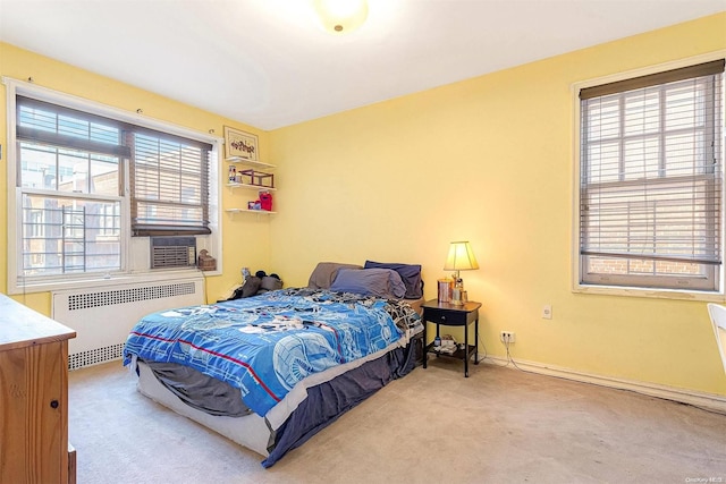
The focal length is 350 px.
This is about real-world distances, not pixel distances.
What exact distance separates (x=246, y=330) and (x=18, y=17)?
107 inches

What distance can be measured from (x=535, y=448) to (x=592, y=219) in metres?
1.88

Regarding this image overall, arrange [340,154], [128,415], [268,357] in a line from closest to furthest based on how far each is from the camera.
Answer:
[268,357], [128,415], [340,154]

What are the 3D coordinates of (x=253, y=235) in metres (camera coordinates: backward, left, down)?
(-4.73, 1.47, -0.09)

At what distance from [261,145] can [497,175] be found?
316cm

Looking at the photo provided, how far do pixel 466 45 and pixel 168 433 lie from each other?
342cm

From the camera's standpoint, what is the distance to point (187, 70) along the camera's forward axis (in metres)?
3.18

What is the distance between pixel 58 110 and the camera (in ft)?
10.2

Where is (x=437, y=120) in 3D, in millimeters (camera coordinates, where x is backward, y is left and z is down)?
(-3549, -747, -1220)

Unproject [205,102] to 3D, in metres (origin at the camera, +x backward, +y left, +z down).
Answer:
(-3.89, 1.73, -1.54)

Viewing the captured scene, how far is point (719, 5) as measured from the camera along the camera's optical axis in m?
2.34

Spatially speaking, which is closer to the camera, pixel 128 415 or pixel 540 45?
pixel 128 415

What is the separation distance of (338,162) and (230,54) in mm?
1666

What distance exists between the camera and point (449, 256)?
3.19 metres

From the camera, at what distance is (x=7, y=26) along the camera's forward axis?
8.40 ft

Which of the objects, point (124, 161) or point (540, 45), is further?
point (124, 161)

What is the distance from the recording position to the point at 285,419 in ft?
6.13

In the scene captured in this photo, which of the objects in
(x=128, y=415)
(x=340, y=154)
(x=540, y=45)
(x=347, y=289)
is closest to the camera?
(x=128, y=415)

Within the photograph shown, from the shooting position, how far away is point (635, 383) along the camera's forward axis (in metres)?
2.65

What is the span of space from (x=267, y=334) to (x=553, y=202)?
2.50 metres

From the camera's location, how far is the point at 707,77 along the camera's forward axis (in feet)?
8.17

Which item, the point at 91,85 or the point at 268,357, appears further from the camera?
the point at 91,85

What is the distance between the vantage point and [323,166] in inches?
172
